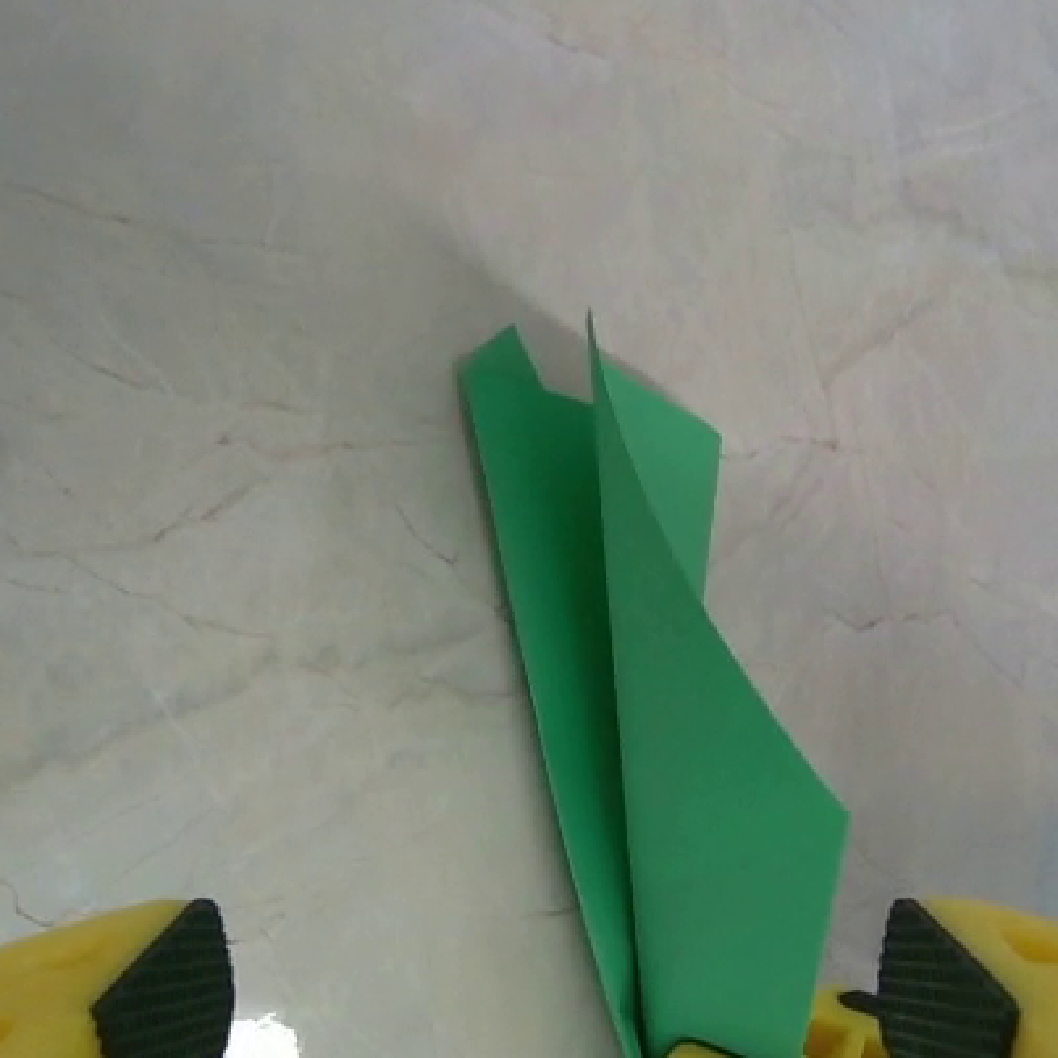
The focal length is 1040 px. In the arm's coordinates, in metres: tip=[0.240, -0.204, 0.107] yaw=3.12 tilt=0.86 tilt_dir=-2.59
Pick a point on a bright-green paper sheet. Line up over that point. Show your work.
Bright-green paper sheet: pixel (702, 833)
Where the gripper would land: (138, 783)
Error right in the image: about 0.082 m
Error up in the image: about -0.016 m
Image right, in the arm's axes = (cos(yaw), sin(yaw)) = (cos(3.12), sin(3.12)) = (-1.000, 0.022)
Image up, in the arm's axes = (-sin(yaw), cos(yaw)) = (-0.022, -1.000)
Move = error right * image right + error up * image up = 0.082 * (-1.000, 0.022) + (-0.016) * (-0.022, -1.000) = (-0.082, 0.018) m
Target = tip + move = (0.240, -0.204) + (-0.082, 0.018) = (0.158, -0.186) m
Distance to move = sqrt((-0.082)^2 + 0.018^2) = 0.084 m
Lined up already (within 0.02 m)? 0.084 >= 0.02, so no
